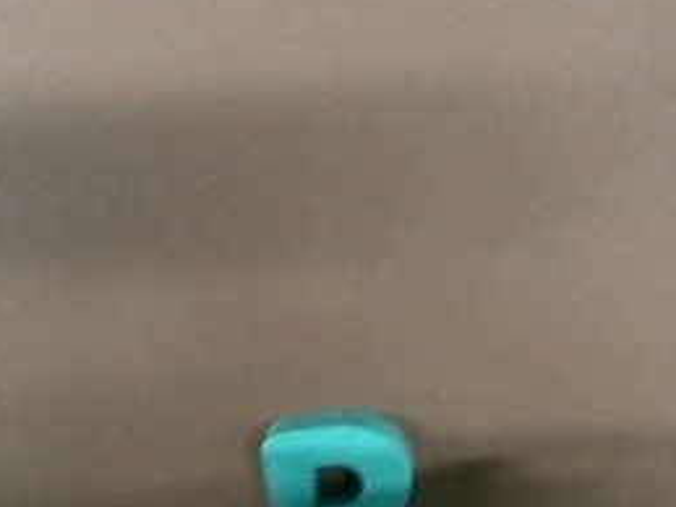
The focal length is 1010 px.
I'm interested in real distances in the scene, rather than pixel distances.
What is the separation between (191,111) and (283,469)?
0.065 metres

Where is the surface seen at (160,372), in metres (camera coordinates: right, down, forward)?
(-0.032, 0.021, 0.188)

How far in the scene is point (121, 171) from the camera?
0.180 m

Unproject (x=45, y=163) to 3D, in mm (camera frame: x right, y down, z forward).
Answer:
(-51, -16, 181)

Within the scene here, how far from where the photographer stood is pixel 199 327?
185 mm

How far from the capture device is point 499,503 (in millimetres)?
185

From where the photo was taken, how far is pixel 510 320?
0.177 metres

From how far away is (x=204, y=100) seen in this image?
0.175 m

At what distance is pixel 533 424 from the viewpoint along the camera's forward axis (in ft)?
0.592

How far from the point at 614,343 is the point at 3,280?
0.110 m

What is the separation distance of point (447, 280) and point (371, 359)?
20 mm

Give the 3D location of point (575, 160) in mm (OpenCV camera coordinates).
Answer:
(40, -16, 168)

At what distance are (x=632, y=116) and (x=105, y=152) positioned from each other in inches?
3.59

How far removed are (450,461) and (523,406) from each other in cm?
1.7

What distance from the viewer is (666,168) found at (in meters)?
0.166

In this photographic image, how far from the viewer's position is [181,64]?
0.174 m

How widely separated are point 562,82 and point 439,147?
0.023m

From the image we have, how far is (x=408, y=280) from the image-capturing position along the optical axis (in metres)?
0.177
